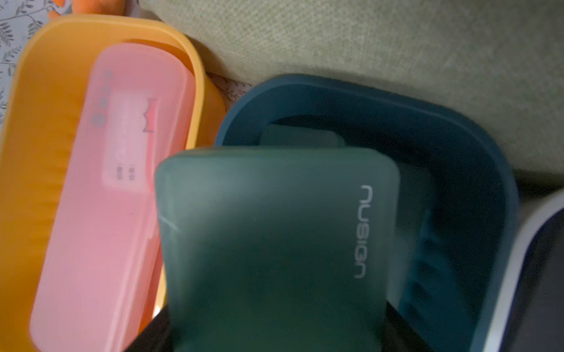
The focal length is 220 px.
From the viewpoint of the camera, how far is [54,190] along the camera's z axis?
20.5cm

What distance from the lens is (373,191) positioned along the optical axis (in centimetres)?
7.4

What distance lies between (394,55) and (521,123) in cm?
6.0

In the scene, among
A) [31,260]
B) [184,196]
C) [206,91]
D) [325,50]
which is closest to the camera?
[184,196]

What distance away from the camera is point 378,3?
0.071m

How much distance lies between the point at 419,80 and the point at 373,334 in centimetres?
9.5

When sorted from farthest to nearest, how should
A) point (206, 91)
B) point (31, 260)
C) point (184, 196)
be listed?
point (31, 260) > point (206, 91) > point (184, 196)

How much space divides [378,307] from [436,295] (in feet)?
0.281

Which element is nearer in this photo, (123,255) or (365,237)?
(365,237)

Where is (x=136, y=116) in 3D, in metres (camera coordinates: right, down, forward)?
(-0.104, -0.039, 0.156)

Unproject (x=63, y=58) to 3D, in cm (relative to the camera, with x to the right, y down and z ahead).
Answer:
(-18.9, -9.5, 18.7)

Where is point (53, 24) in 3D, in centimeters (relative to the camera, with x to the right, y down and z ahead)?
(-18.1, -11.2, 17.1)

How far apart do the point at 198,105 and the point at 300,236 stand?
112 mm

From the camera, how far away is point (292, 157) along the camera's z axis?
7.2 centimetres

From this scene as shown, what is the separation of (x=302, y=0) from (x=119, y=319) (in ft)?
0.699

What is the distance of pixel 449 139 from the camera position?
118 millimetres

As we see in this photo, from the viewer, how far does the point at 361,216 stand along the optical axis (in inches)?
2.94

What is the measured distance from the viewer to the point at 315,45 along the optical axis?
9.9 centimetres

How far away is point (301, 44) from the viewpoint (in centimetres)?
10.2

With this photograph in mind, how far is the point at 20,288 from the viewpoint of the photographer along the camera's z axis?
17.9 centimetres

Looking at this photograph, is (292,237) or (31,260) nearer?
(292,237)

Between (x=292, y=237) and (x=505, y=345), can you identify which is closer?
(x=292, y=237)

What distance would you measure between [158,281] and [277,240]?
136mm
